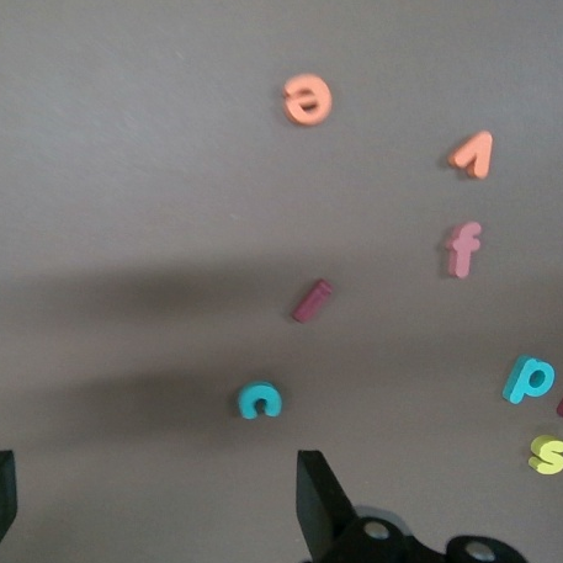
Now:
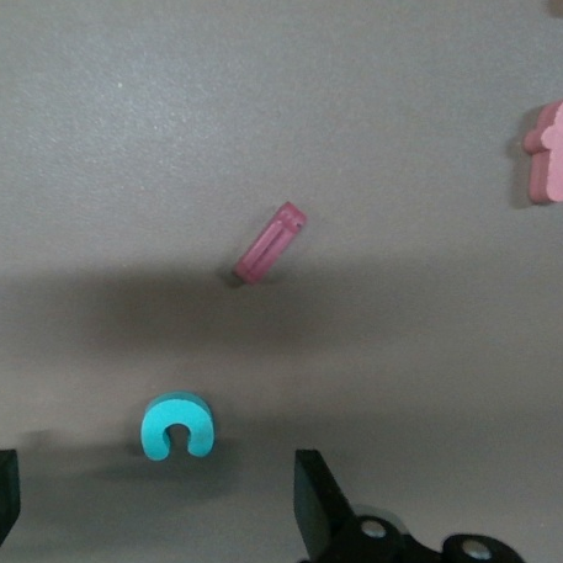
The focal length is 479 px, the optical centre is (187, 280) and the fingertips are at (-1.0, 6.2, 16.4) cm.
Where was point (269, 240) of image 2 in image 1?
[313, 300]
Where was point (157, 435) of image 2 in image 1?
[249, 402]
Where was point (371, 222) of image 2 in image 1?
[366, 289]
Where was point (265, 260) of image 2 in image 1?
[311, 311]
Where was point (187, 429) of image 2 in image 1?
[264, 401]
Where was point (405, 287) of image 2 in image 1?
[385, 325]
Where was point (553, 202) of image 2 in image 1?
[459, 277]
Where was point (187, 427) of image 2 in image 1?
[264, 400]
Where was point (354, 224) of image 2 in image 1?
[357, 292]
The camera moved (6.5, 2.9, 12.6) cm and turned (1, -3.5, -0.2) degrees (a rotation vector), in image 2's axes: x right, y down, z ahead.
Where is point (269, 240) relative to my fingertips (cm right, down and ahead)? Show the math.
Match in image 1: (313, 300)
Lens distortion: small
With the camera's turn undone = (313, 300) rotated by (-1, 3.5, 0.2) degrees = (345, 309)
Parallax in x = 345 − 269 = 76 px
Pixels from centre = 345 − 187 = 158 px
Depth = (focal length × move right − pixels from centre × move ahead) / parallax = (479 × 6.5 − 158 × 12.6) / 76 = (3113.5 − 1990.8) / 76 = 1122.7 / 76 = 14.8 cm
Right of the camera = (x − centre x) × depth / focal length = (269 − 187) × 14.8 / 479 = 2.5 cm
Down from the camera = (y − centre y) × depth / focal length = (240 − 280) × 14.8 / 479 = -1.2 cm
From the fingertips = (right, down, depth) − fingertips = (2.5, -1.2, 14.8) − (-1.0, 6.2, 16.4) = (3.5, -7.4, -1.6) cm
Between the fingers? no
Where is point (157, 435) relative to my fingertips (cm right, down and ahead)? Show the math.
Match in image 1: (249, 402)
Lens distortion: small
With the camera's turn undone = (249, 402) rotated by (-1, 3.5, 0.2) degrees = (279, 412)
Parallax in x = 279 − 157 = 122 px
Pixels from centre = 279 − 187 = 92 px
Depth = (focal length × move right − pixels from centre × move ahead) / parallax = (479 × 6.5 − 92 × 12.6) / 122 = (3113.5 − 1159.2) / 122 = 1954.3 / 122 = 16.0 cm
Right of the camera = (x − centre x) × depth / focal length = (157 − 187) × 16.0 / 479 = -1.0 cm
Down from the camera = (y − centre y) × depth / focal length = (435 − 280) × 16.0 / 479 = 5.2 cm
From the fingertips = (right, down, depth) − fingertips = (-1.0, 5.2, 16.0) − (-1.0, 6.2, 16.4) = (0.0, -1.0, -0.4) cm
Between the fingers? maybe
